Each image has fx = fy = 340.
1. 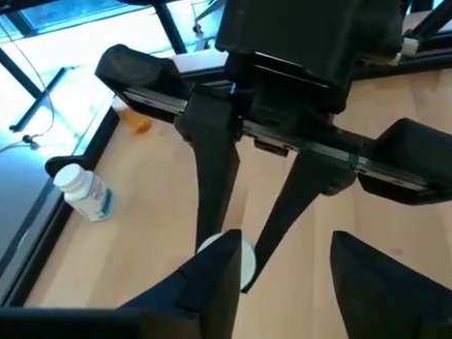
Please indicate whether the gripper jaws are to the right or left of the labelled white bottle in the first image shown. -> right
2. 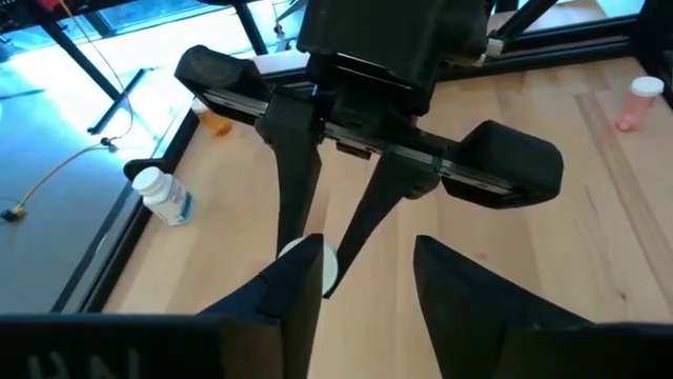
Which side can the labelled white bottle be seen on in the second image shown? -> left
